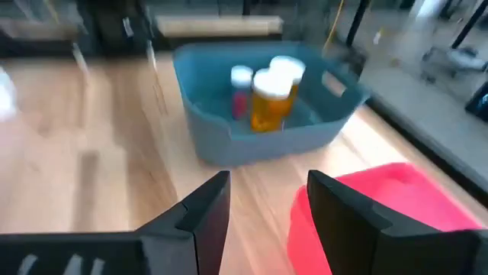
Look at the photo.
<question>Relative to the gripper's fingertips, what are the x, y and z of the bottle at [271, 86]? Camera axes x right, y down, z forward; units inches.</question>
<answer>0.6, -3.1, 7.1</answer>
